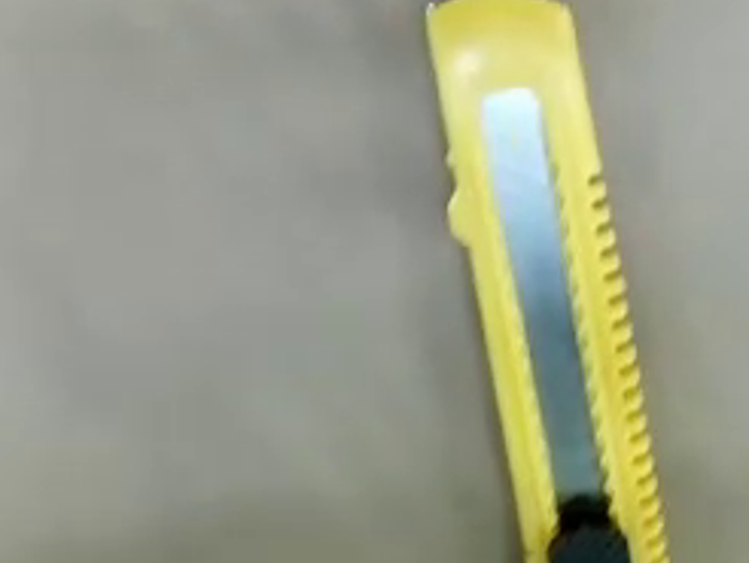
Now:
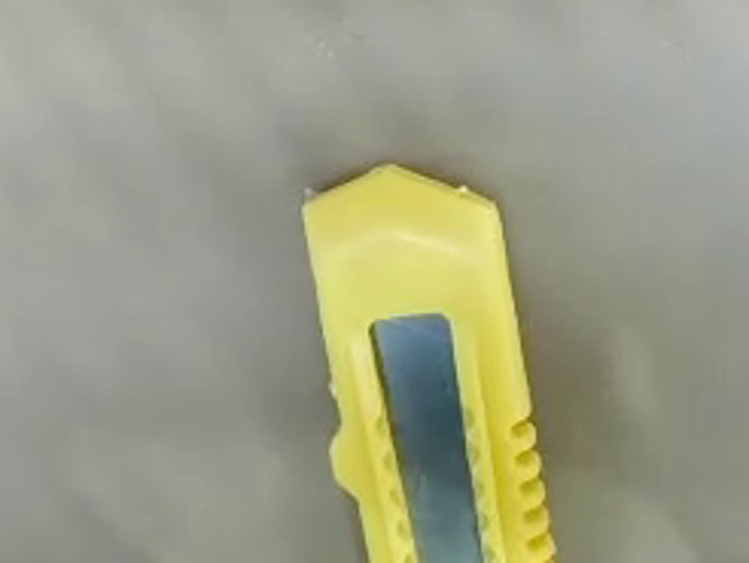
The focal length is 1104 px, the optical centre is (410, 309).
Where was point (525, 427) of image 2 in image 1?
[597, 181]
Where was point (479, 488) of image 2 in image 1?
[565, 230]
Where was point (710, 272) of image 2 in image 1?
[729, 65]
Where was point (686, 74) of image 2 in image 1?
out of view
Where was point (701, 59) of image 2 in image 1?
out of view
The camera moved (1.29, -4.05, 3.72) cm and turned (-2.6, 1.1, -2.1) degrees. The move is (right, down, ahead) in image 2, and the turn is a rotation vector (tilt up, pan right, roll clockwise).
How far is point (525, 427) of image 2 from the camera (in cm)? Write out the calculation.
Same point in image 1: (597, 181)
Lens distortion: small
With the camera's turn undone = (597, 181) rotated by (2.6, -1.1, 2.1) degrees = (582, 137)
Disparity in y = 137 - 427 = -290 px
Pixels from centre = 137 - 309 = -172 px
Depth = (focal length · move down - pixels from centre · move ahead) / disparity = (1104 · (-4.05) - (-172) · 3.72) / (-290) = (-4471.2 - (-639.84)) / (-290) = -3831.36 / (-290) = 13.2 cm
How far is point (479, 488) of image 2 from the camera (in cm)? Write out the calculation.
Same point in image 1: (565, 230)
Lens distortion: small
With the camera's turn undone = (565, 230) rotated by (2.6, -1.1, 2.1) degrees = (548, 185)
Disparity in y = 185 - 488 = -303 px
Pixels from centre = 185 - 309 = -124 px
Depth = (focal length · move down - pixels from centre · move ahead) / disparity = (1104 · (-4.05) - (-124) · 3.72) / (-303) = (-4471.2 - (-461.28)) / (-303) = -4009.92 / (-303) = 13.2 cm
